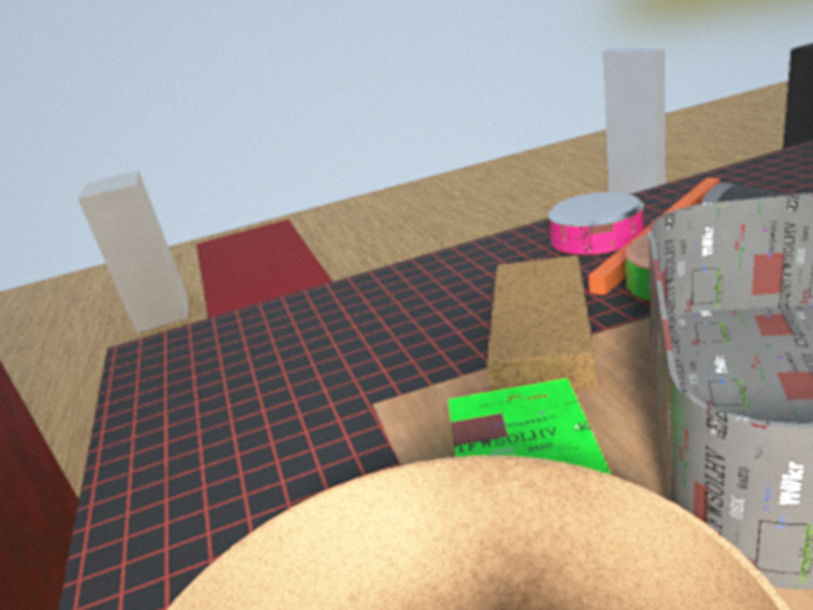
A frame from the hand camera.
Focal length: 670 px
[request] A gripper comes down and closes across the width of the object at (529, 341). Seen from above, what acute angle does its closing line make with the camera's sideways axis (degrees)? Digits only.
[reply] 14
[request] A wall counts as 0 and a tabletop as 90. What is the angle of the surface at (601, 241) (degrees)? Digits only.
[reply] 0
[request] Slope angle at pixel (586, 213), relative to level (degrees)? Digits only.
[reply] 2
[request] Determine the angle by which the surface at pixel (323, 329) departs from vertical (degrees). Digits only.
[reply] 90
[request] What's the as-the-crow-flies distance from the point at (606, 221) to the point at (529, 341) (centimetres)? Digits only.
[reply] 20.6
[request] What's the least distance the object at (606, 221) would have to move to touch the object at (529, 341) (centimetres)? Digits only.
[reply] 5.6
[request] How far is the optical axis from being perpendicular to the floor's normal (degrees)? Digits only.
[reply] 23
